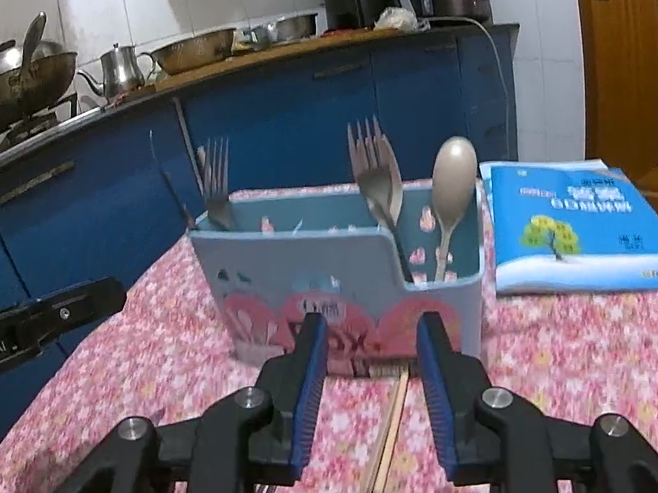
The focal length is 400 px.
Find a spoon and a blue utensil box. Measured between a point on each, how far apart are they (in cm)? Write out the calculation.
Spoon: pixel (456, 157), depth ~ 24.3 cm
Blue utensil box: pixel (298, 254), depth ~ 22.1 cm
Difference in the image plane ~ 11.1 cm
Depth difference = 24.3 - 22.1 = 2.2 cm
Distance = sqrt(difference in the image plane**2 + depth difference**2) = sqrt(11.1**2 + 2.2**2) = 11.3 cm
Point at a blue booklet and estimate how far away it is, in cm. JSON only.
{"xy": [571, 227], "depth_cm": 35.9}
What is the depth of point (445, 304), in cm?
22.2
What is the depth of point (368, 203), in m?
0.257
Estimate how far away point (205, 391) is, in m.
0.256
